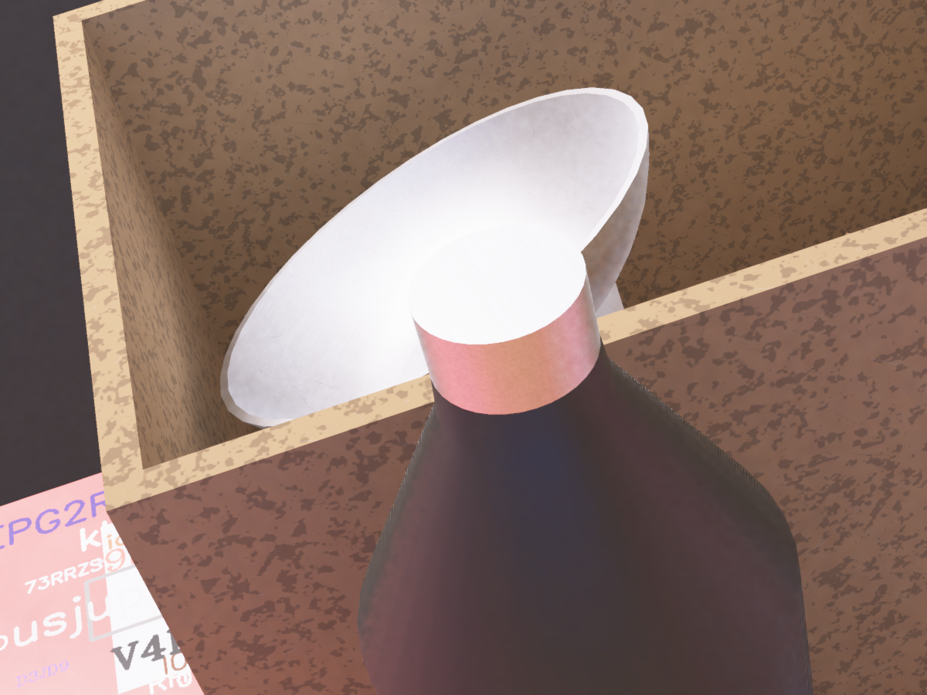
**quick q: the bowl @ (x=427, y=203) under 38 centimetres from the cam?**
no

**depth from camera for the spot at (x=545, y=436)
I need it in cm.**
26.6 centimetres

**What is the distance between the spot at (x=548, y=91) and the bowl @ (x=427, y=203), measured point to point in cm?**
8.7 centimetres

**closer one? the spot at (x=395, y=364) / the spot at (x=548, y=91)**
the spot at (x=395, y=364)

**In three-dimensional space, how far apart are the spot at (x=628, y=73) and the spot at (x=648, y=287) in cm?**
11.1 centimetres

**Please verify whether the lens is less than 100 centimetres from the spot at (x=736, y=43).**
yes

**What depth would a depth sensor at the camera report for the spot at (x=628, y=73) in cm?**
63.6 centimetres

